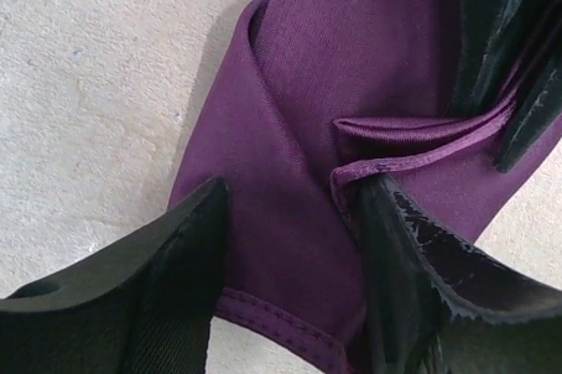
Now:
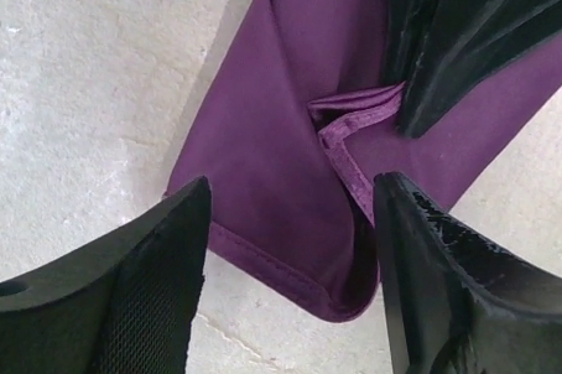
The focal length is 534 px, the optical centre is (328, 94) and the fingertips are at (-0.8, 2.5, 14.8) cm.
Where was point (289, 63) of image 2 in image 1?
[279, 108]
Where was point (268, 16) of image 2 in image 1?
[248, 60]
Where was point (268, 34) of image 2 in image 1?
[249, 78]
